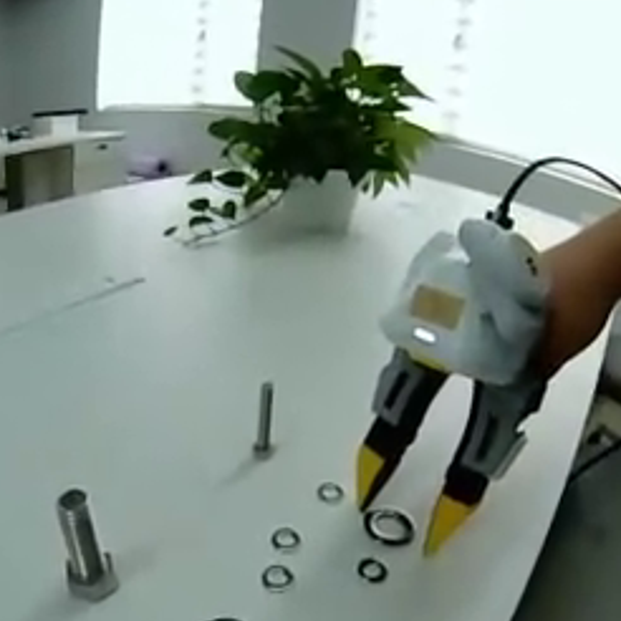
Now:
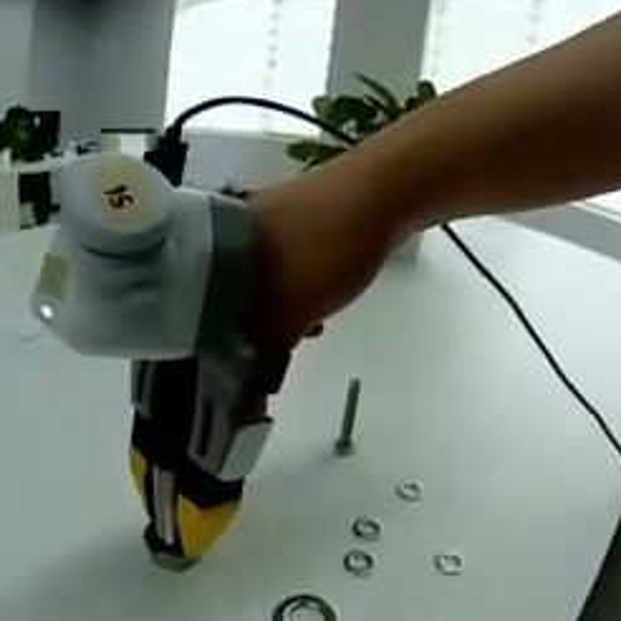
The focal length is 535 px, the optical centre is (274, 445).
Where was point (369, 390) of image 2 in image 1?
[286, 389]
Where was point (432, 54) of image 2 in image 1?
[365, 19]
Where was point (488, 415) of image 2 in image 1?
hidden
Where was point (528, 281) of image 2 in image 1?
hidden
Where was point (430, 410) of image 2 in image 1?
[355, 401]
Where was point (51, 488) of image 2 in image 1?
out of view
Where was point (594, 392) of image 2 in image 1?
hidden
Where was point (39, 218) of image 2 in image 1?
out of view
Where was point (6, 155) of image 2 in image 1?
out of view
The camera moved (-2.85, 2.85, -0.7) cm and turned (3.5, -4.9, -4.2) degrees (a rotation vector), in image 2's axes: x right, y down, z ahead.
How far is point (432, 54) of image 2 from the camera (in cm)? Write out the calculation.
Same point in image 1: (365, 19)
Lens distortion: too large to triangulate
Estimated depth ≈ 220.6 cm
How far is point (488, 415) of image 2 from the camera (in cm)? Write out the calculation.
Same point in image 1: hidden, so can't triangulate
Estimated depth ≈ 48.6 cm
